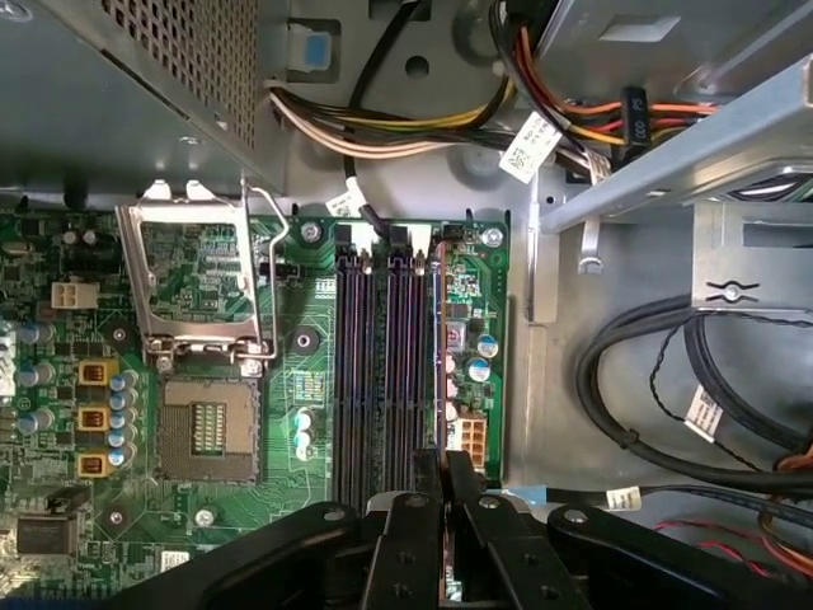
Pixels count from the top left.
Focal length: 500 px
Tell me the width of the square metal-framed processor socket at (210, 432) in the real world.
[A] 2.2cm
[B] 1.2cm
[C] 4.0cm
[C]
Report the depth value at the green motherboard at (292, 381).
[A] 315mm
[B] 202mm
[B]
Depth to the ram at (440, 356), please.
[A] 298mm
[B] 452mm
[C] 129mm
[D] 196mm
[D]
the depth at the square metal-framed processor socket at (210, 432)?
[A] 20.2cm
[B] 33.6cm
[A]
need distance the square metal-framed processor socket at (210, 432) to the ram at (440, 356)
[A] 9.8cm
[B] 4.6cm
[A]
